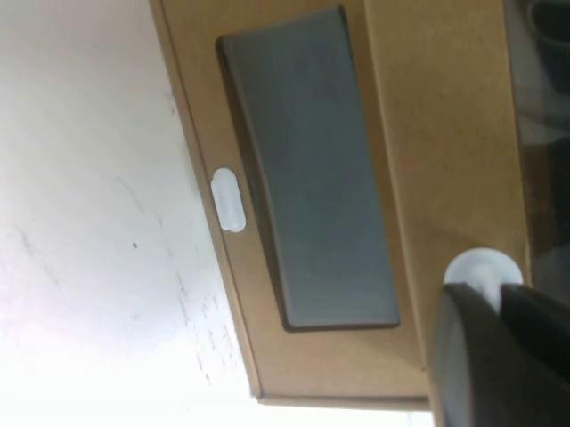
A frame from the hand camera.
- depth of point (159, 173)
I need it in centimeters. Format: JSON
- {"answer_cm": 30.5}
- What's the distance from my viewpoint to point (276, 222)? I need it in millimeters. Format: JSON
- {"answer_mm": 342}
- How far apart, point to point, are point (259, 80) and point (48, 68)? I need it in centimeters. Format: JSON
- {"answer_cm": 12.5}
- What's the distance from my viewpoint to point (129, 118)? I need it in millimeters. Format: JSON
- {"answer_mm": 287}
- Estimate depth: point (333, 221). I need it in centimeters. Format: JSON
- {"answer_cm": 32.7}
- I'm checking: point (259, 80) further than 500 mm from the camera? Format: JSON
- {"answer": false}
